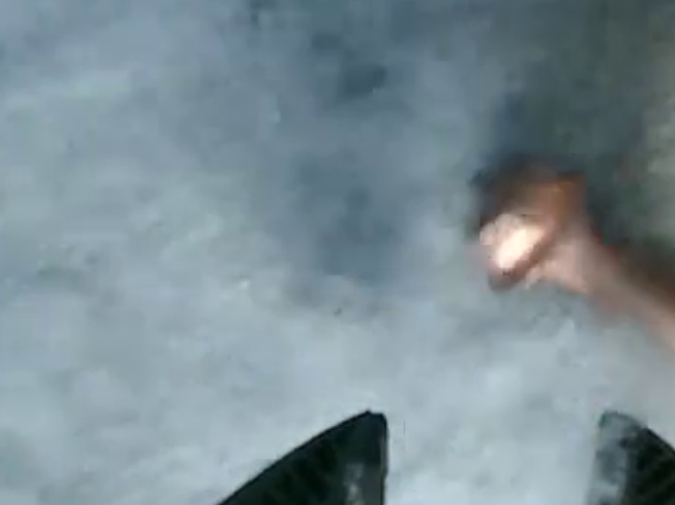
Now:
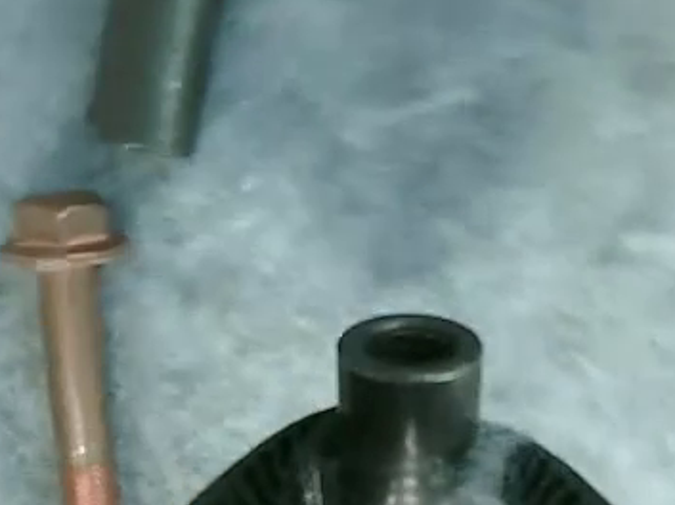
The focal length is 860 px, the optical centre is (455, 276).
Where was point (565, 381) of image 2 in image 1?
[240, 439]
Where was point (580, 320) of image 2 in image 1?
[262, 372]
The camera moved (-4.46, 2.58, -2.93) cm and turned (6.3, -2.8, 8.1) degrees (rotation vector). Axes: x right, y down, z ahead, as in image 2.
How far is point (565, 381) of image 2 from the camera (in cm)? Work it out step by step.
Match in image 1: (240, 439)
Lens distortion: small
Without the rotation = (240, 439) rotated by (-6.3, 2.8, -8.1) degrees = (311, 564)
Shift in x = 311 - 565 = -254 px
Pixels from centre = 311 - 455 = -144 px
Depth = (focal length × move right - pixels from centre × move ahead) / shift = (860 × (-4.46) - (-144) × (-2.93)) / (-254) = (-3835.6 - 421.92) / (-254) = -4257.52 / (-254) = 16.8 cm
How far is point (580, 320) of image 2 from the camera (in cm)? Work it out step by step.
Match in image 1: (262, 372)
Lens distortion: small
Without the rotation = (262, 372) rotated by (-6.3, 2.8, -8.1) degrees = (324, 491)
Shift in x = 324 - 580 = -256 px
Pixels from centre = 324 - 455 = -131 px
Depth = (focal length × move right - pixels from centre × move ahead) / shift = (860 × (-4.46) - (-131) × (-2.93)) / (-256) = (-3835.6 - 383.83) / (-256) = -4219.43 / (-256) = 16.5 cm
